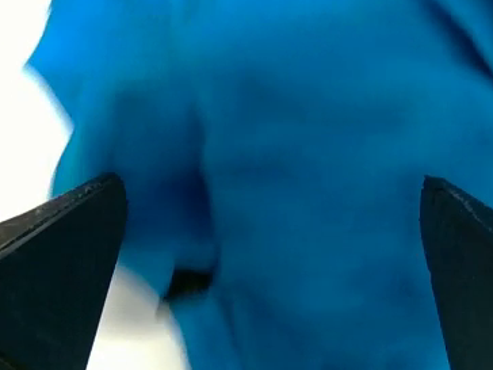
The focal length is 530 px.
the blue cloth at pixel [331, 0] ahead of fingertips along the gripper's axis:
4.9 centimetres
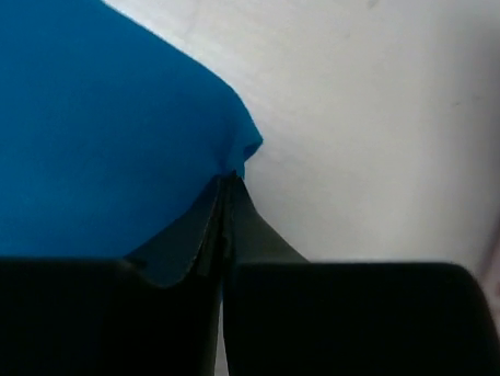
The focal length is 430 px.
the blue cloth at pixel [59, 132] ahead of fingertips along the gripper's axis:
1.7 centimetres
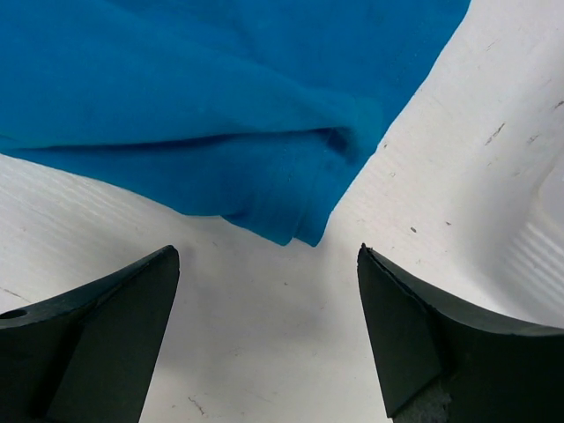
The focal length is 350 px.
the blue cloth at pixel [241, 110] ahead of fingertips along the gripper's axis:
5.6 centimetres
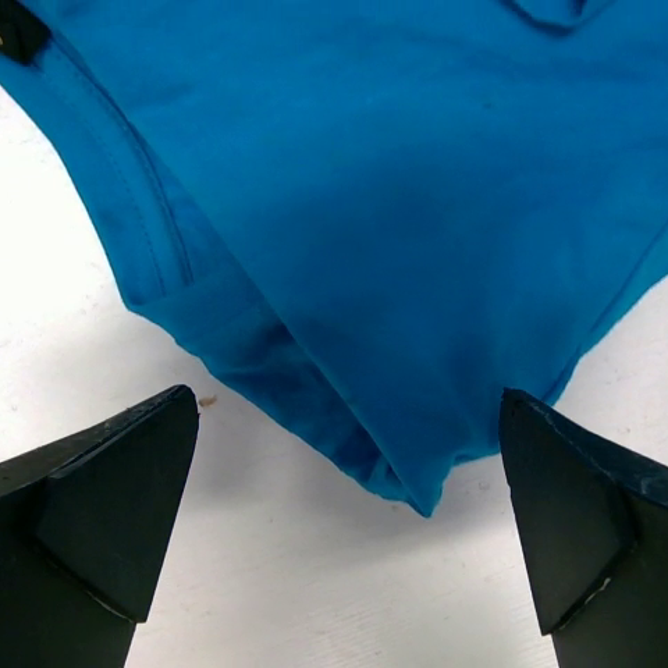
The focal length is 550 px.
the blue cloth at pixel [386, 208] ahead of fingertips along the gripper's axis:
4.8 centimetres
